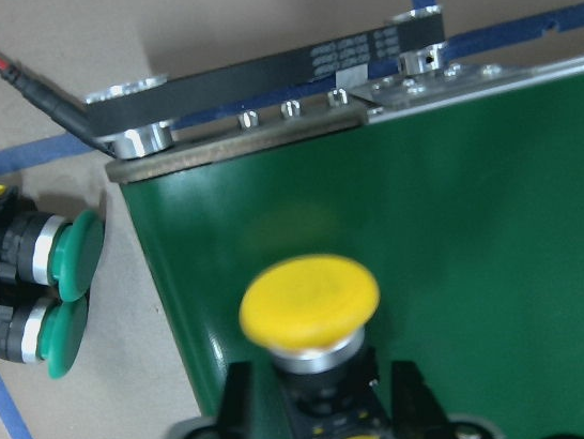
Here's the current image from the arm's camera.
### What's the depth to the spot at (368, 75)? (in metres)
0.20

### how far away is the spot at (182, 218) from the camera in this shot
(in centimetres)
15

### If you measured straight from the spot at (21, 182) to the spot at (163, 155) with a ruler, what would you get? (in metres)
0.11

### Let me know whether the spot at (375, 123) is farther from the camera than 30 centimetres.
no

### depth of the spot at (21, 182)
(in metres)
0.22

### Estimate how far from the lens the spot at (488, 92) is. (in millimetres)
151

